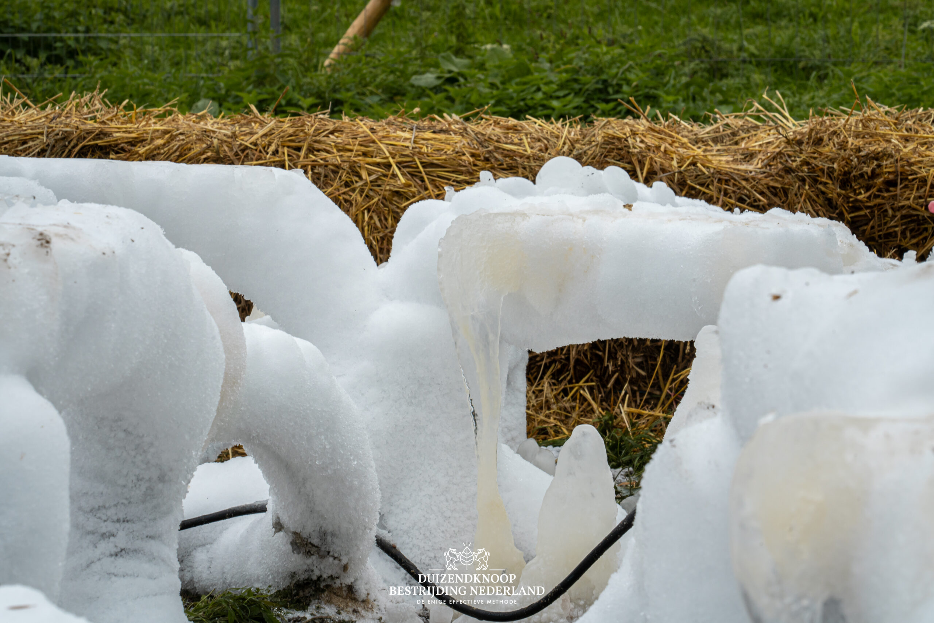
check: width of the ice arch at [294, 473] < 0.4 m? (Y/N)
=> Y
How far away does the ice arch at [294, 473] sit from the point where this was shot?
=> 1.25 m
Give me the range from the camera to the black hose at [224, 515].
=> 1.40 m
